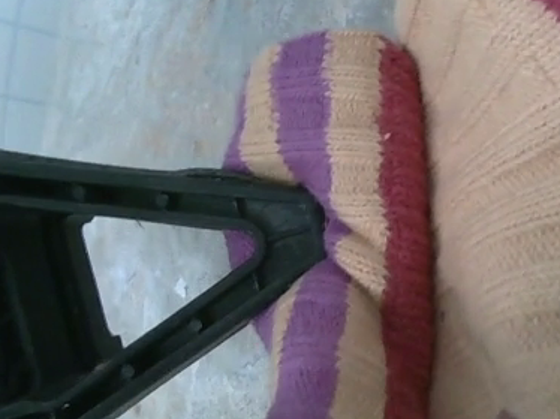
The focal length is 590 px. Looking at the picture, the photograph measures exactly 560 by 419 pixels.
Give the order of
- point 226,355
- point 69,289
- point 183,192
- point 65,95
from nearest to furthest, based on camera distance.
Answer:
point 183,192, point 69,289, point 226,355, point 65,95

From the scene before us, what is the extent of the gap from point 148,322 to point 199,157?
84mm

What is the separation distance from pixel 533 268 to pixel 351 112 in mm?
46

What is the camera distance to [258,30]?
203 mm

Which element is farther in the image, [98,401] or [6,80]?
[6,80]

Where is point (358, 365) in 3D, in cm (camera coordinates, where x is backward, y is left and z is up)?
(-9.8, -1.3, -2.7)

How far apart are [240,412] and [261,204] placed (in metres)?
0.094

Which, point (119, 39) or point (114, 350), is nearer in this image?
point (114, 350)

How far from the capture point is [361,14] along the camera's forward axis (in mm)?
151

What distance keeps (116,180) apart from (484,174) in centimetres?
6.8

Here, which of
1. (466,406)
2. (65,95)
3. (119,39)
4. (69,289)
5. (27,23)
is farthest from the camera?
(27,23)

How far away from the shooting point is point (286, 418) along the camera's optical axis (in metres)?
0.097

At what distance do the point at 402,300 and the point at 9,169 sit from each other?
75 millimetres

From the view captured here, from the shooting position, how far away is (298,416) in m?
0.096

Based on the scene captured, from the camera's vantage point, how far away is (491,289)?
3.28 inches

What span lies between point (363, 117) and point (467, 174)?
23 millimetres

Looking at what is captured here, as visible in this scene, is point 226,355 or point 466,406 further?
point 226,355

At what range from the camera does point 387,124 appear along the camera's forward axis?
107 mm

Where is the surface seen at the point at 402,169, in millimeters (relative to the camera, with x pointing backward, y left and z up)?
(-106, -22, 7)

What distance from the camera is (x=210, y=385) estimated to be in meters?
0.207

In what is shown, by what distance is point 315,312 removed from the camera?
10.5cm

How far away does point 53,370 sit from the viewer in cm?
11.9

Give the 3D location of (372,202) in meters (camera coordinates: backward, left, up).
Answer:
(-0.106, -0.017, 0.001)
